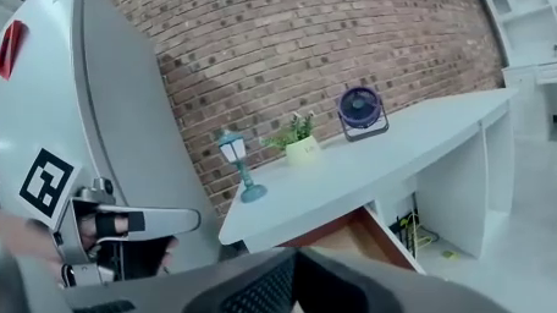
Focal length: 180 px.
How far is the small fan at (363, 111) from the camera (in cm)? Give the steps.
Physical span ~ 15.7 cm
Opposite edges: (339, 119), (382, 105)
Apparent span = sqrt((382 - 339)**2 + (119 - 105)**2) = 45 px
Depth = focal length * physical span / apparent span = 180 * 15.7 / 45 = 62.8 cm
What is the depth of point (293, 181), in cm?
48.7
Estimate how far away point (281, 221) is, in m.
0.313
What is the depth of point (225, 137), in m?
0.418
